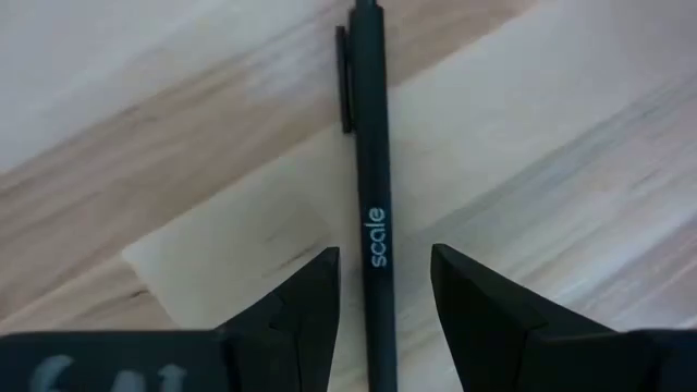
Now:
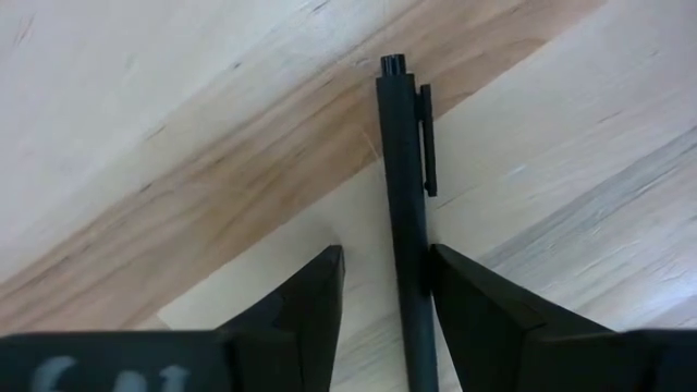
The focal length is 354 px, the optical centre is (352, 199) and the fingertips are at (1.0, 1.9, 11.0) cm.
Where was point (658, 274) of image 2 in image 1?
[606, 238]
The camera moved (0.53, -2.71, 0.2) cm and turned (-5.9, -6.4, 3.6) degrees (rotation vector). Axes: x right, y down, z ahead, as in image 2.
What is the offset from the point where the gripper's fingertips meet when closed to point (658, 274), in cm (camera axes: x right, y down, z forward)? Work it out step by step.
In image 1: (606, 238)
Lens distortion: small
Corrected for the turn = (606, 238) rotated by (5.9, 6.4, -3.6) degrees = (671, 185)
Parallax in y = 185 - 274 = -89 px
Pixels from centre = 185 - 199 = -14 px
Depth = (focal length * move down - pixels from centre * move ahead) / parallax = (354 * (-2.71) - (-14) * 0.2) / (-89) = (-959.34 - (-2.8)) / (-89) = -956.54 / (-89) = 10.7 cm
Right of the camera ≈ 9.4 cm
Down from the camera ≈ 2.3 cm
From the fingertips = (right, down, depth) - fingertips = (9.4, 2.3, 10.7) - (1.0, 1.9, 11.0) = (8.4, 0.4, -0.3) cm
If I closed now, would that point be between the fingertips? no
